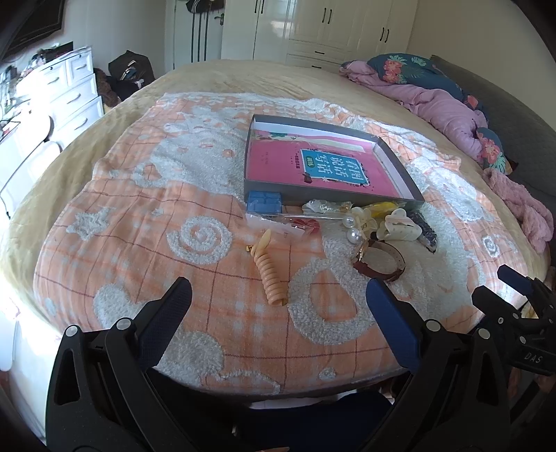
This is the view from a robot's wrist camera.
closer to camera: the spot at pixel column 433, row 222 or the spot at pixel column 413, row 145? the spot at pixel column 433, row 222
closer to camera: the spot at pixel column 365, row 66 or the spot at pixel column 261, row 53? the spot at pixel column 365, row 66
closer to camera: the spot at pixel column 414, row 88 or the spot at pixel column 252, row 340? the spot at pixel column 252, row 340
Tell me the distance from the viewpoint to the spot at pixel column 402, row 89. 104.6 centimeters
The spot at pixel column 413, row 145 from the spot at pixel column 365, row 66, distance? 109.8 centimeters
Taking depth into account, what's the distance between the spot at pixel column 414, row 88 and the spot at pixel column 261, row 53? 189.4 centimeters
